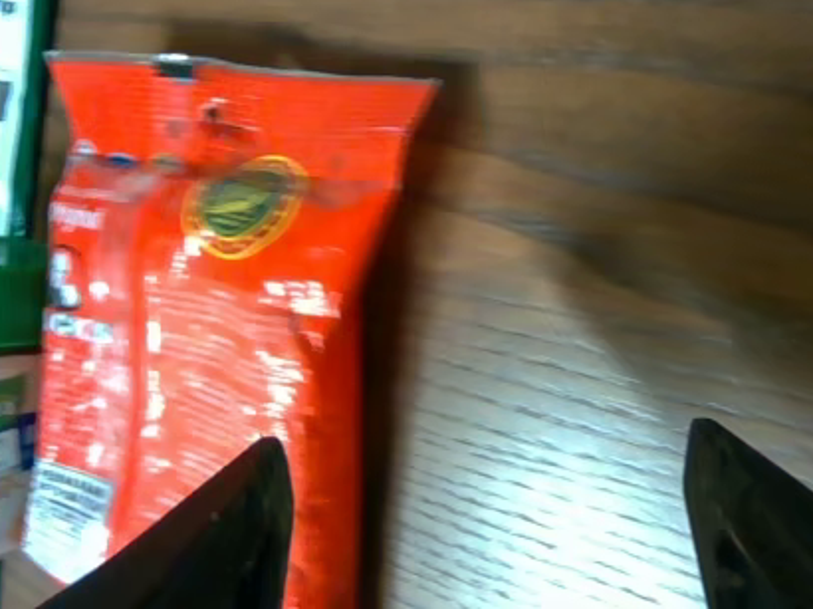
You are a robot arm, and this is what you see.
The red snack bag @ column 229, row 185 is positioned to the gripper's left.
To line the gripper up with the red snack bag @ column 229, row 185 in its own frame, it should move 0.055 meters to the left and 0.024 meters up.
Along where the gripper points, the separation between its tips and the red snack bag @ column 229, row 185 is 0.066 meters.
